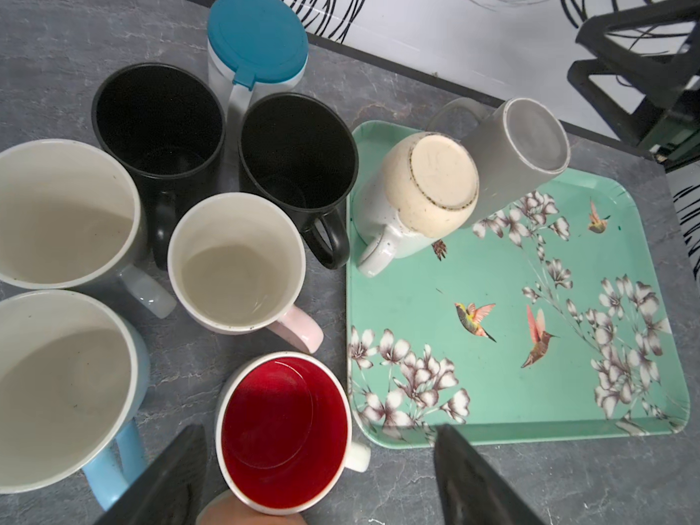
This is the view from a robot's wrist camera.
<question>To decrease the gap between the tall grey mug at x=515, y=150 and the upright red mug at x=284, y=431 by moving only the tall grey mug at x=515, y=150, do I sweep it left or right in the image? Answer in JSON.</question>
<answer>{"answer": "left"}</answer>
<question>A mislabeled point sits on the teal-lidded jar at x=257, y=38 although it was supposed to mark the cream speckled mug at x=430, y=185. Is the mistake an offset to the left or right? Answer in JSON.</question>
<answer>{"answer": "left"}</answer>
<question>Which of right or left would make the claim 'the tall grey mug at x=515, y=150 isn't on the gripper's ___' a lie, judging by the camera view? Answer in JSON.</question>
<answer>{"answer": "right"}</answer>
<question>In a y-up frame laid over the photo, is the y component of the offset vector from the tall grey mug at x=515, y=150 toward the upright red mug at x=284, y=431 positive or negative? Answer in JSON.</question>
<answer>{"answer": "negative"}</answer>
<question>If the photo is revealed on screen with an upward wipe, which of the teal-lidded jar at x=257, y=38 or the cream speckled mug at x=430, y=185 shows up first? Answer in JSON.</question>
<answer>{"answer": "the cream speckled mug"}</answer>
<question>If this photo were mirrored horizontally, would the teal-lidded jar at x=257, y=38 appear to the left or right of the cream speckled mug at x=430, y=185? Answer in JSON.</question>
<answer>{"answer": "right"}</answer>
